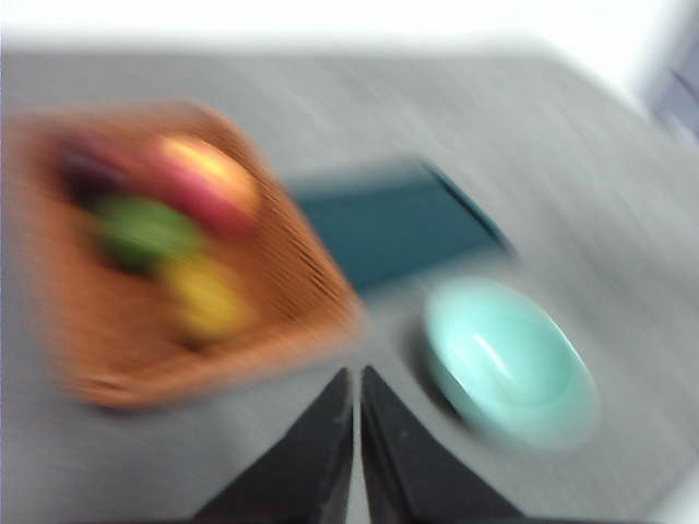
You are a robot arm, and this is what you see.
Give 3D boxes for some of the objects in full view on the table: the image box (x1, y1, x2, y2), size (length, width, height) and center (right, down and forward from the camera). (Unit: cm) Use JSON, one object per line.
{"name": "brown basket", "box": [5, 103, 359, 408], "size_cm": [30.9, 20.3, 6.8], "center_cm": [-15.2, -1.7, 41.9]}

